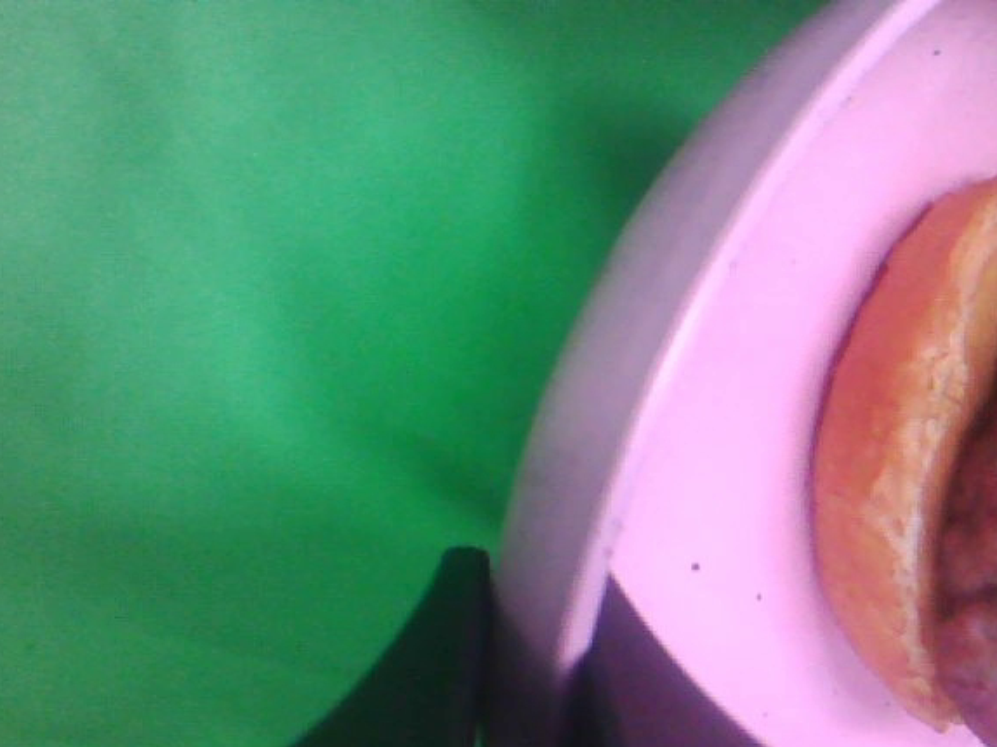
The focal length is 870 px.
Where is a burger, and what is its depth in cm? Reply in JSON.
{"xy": [935, 504], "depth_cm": 13.9}
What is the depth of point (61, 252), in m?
0.160
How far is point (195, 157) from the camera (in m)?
0.169
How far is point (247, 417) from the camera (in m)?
0.186
